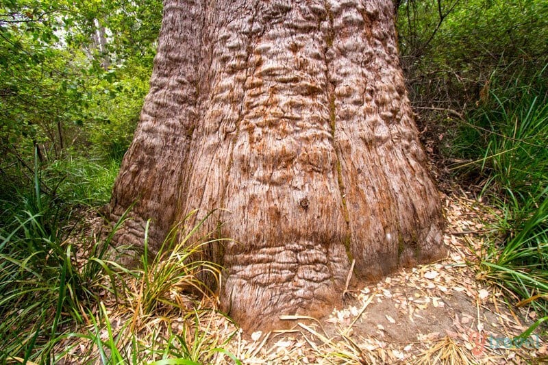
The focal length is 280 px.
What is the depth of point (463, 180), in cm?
288.5
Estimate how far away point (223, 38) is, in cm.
205.8
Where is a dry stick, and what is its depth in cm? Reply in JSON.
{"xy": [472, 232], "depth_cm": 231.5}
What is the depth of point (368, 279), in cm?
196.2
